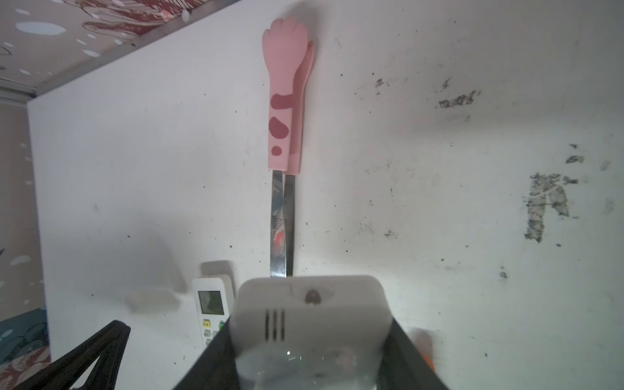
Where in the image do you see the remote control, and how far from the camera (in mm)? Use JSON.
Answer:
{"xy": [211, 304], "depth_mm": 262}

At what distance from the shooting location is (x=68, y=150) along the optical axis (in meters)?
0.408

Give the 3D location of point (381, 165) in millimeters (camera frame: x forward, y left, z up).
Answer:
(196, -63, 22)

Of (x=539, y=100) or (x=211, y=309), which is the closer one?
(x=539, y=100)

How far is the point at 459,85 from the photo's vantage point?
0.559ft

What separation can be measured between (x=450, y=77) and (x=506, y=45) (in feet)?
0.125

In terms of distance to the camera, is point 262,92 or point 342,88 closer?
point 342,88

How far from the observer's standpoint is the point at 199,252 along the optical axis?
28.9cm

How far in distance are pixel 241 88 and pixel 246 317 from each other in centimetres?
24.2

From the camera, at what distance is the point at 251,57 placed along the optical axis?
243 millimetres

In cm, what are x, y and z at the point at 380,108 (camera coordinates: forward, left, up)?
(19.4, -6.1, 6.9)

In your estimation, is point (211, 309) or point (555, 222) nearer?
point (555, 222)

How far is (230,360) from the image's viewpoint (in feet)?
0.234

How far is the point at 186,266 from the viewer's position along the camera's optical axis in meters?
0.300

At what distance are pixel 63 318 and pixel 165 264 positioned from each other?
354mm

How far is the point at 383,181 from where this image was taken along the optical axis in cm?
19.6

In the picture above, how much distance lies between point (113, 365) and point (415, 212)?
1.073ft

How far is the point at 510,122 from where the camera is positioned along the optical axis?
6.29 inches
